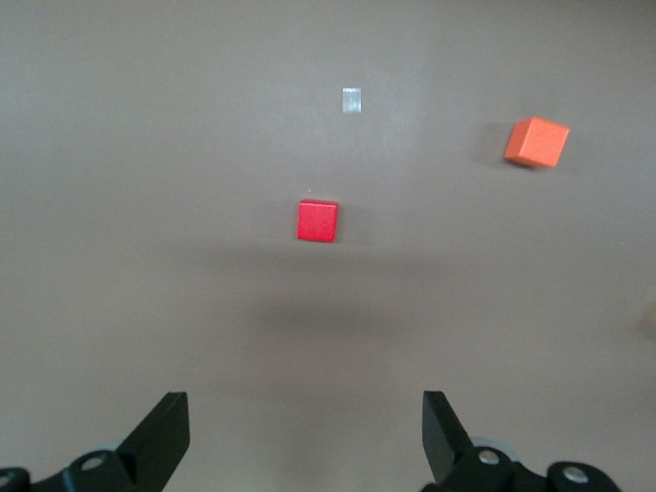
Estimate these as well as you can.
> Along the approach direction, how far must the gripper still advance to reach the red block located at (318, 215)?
0.356 meters.
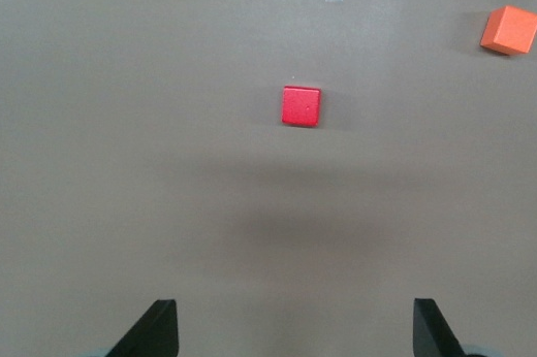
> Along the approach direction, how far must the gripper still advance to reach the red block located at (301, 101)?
0.383 meters.
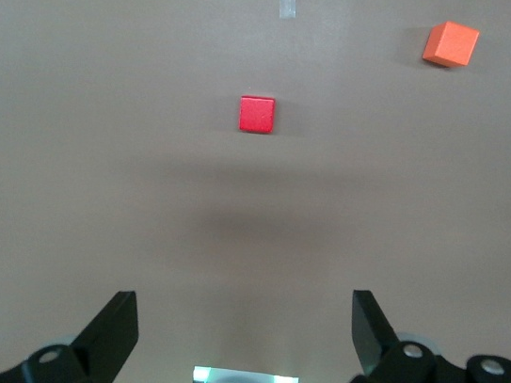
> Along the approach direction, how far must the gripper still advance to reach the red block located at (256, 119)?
0.381 meters.
